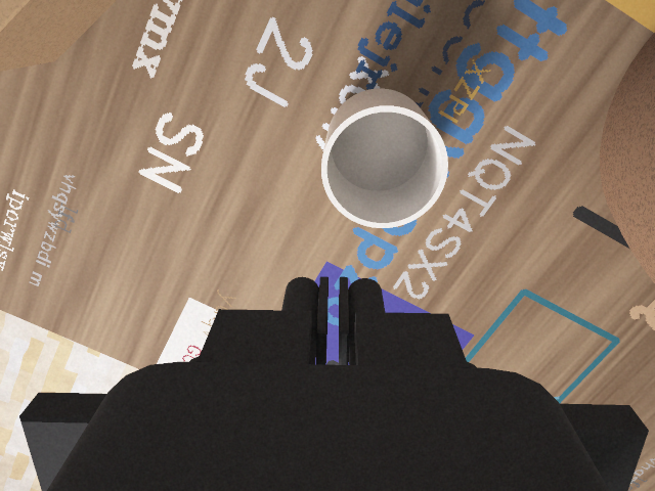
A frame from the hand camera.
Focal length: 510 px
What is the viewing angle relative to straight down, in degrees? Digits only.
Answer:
25
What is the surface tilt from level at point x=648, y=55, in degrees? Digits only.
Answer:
78
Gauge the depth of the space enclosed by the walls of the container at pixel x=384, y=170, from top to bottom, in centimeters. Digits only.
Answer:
4.1
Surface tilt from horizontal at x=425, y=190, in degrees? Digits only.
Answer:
90
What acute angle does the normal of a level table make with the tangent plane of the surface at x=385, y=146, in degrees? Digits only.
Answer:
90
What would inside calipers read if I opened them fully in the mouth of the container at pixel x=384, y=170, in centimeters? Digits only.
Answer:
4.6
